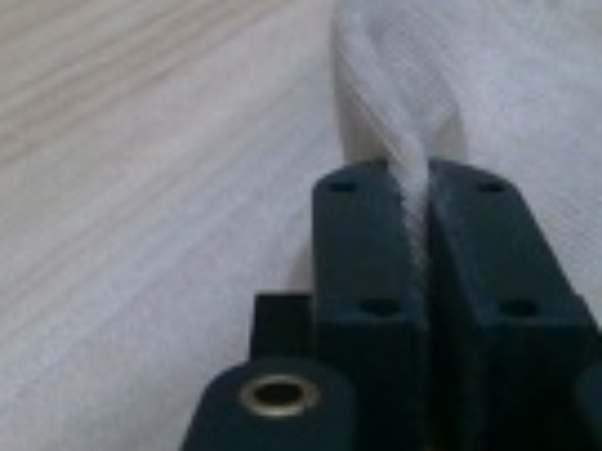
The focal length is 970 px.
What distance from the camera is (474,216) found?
3.67 inches

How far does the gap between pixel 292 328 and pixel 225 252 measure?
85mm

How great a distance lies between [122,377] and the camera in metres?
0.160

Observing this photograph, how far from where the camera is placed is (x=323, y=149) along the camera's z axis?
184 millimetres

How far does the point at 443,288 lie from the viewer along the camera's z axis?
89 millimetres

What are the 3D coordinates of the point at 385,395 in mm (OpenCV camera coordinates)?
(7, 14, 79)

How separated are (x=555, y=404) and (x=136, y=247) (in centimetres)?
10.7

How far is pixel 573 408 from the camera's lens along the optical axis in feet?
0.237

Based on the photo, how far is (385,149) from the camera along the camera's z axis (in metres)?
0.116

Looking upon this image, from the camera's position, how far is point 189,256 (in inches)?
6.75

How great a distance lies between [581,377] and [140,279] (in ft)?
0.350

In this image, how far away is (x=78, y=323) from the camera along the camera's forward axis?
0.539 ft

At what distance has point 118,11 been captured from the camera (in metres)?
0.200

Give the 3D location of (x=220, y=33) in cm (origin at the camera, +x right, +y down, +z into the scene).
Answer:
(-1.6, -3.9, 19.7)

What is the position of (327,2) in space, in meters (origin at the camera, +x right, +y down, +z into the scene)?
(0.006, -0.047, 0.202)
